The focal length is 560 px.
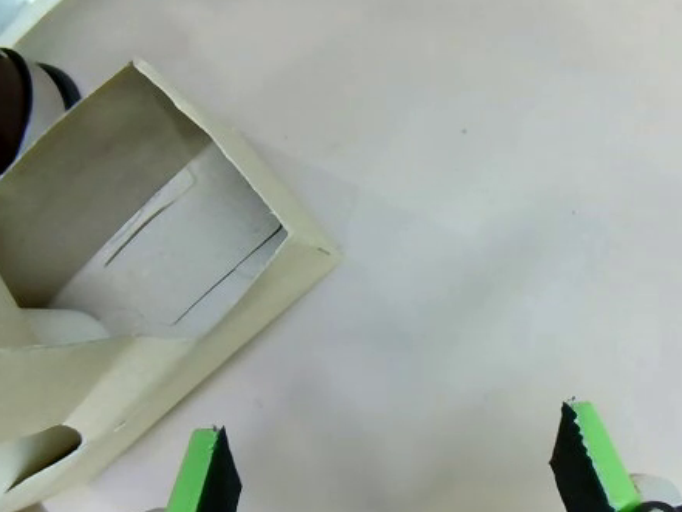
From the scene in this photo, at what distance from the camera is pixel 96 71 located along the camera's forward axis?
0.28m

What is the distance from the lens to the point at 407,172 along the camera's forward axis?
0.24 metres

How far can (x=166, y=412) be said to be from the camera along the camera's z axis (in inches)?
9.55

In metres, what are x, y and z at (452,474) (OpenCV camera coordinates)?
(0.048, 0.093, 0.225)

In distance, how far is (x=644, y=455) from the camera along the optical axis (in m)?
0.21

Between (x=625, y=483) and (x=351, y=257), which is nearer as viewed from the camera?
(x=625, y=483)

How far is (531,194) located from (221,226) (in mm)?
139

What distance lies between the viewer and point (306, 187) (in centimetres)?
25.1

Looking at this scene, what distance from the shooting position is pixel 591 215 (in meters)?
0.23

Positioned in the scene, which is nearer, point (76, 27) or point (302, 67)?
point (302, 67)

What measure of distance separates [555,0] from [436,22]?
0.198 ft

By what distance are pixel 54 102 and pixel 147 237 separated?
0.09 metres

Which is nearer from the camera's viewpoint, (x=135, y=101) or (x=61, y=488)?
(x=135, y=101)

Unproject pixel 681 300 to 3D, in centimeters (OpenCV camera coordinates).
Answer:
(14.9, 1.8, 21.4)

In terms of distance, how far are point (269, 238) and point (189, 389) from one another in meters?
0.07

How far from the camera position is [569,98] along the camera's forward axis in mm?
234

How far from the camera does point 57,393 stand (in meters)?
0.15

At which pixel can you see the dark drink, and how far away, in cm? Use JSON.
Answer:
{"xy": [2, 105], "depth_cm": 22.6}
